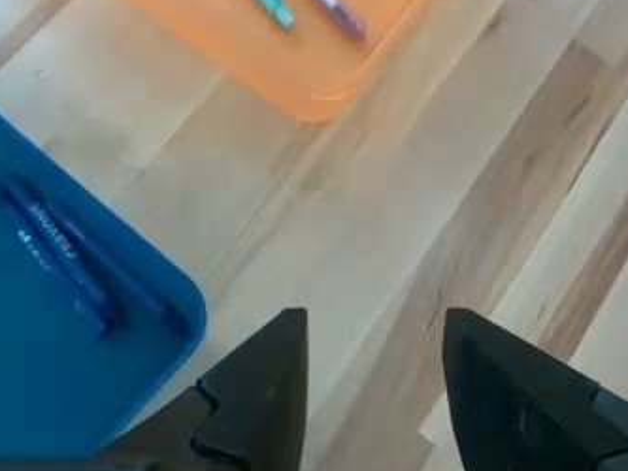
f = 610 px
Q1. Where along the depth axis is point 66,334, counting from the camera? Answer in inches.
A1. It's about 11 in away.

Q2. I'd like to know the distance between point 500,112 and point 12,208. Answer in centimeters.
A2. Somewhere around 25 cm.

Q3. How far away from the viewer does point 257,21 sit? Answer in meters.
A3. Roughly 0.32 m.

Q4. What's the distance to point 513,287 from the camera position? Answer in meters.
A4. The camera is 0.30 m from point 513,287.

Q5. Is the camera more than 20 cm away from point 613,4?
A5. yes

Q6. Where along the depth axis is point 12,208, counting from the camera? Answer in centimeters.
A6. That's 28 cm.

